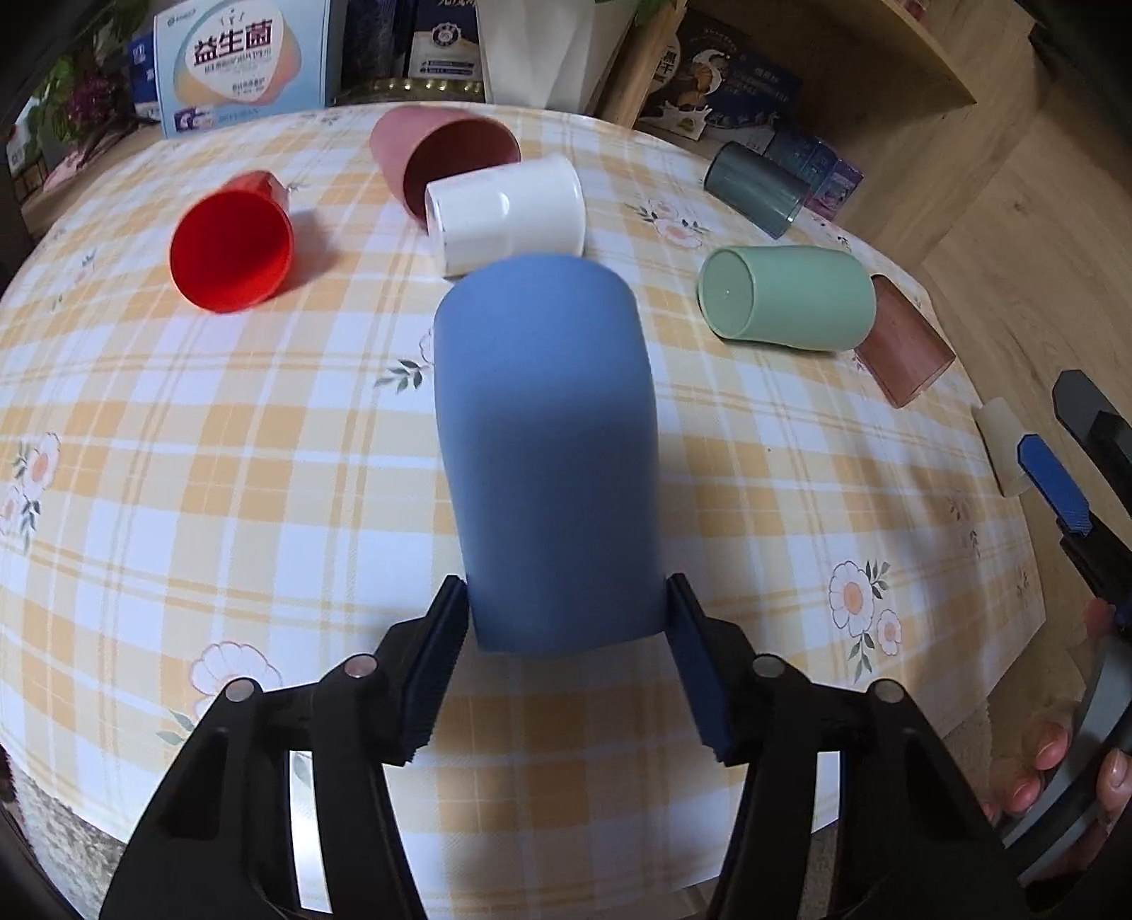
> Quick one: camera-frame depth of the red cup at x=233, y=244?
0.159 meters
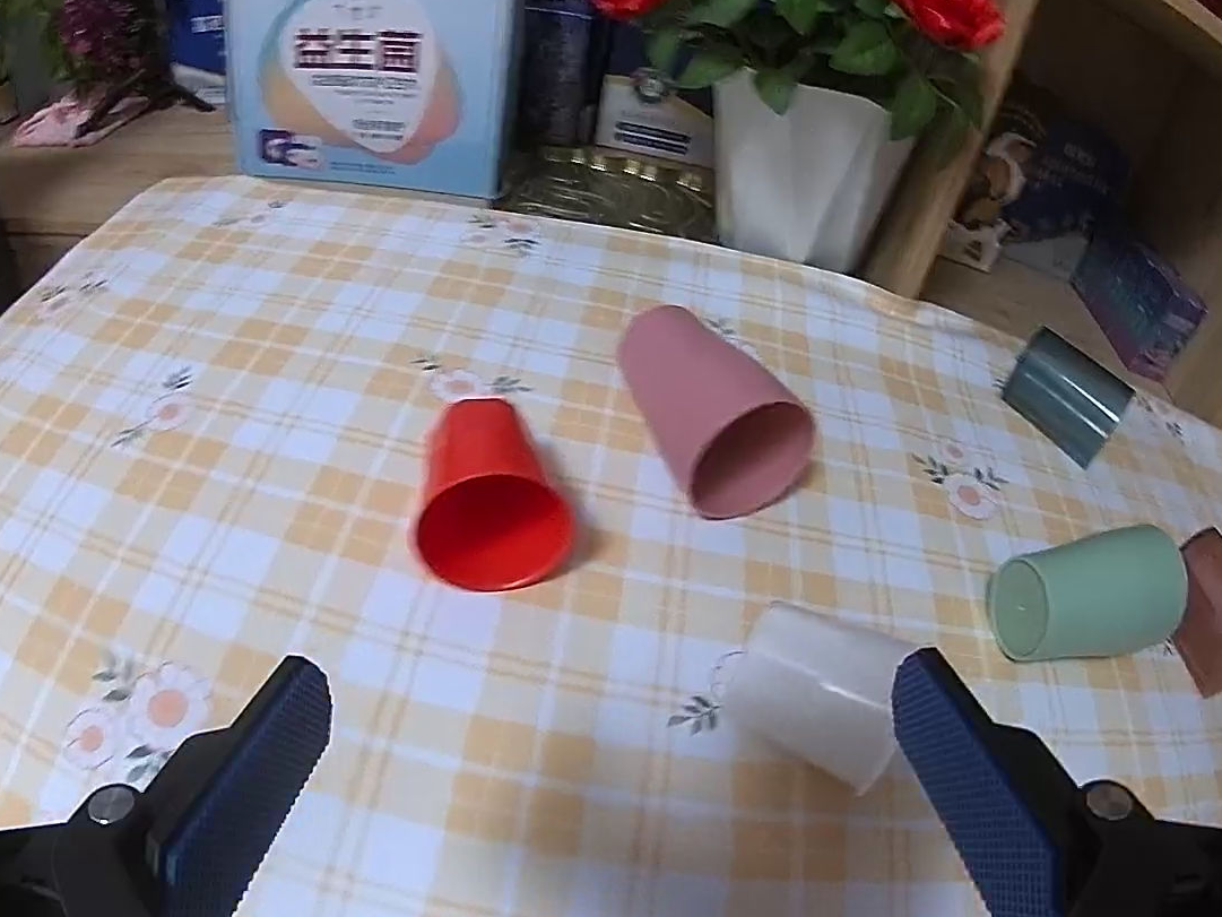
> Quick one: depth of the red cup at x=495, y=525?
0.317 meters
